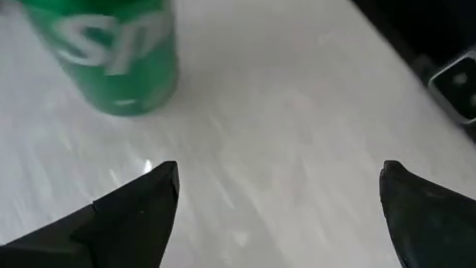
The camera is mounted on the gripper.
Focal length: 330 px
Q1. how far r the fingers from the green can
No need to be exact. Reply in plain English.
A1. I estimate 9 centimeters.

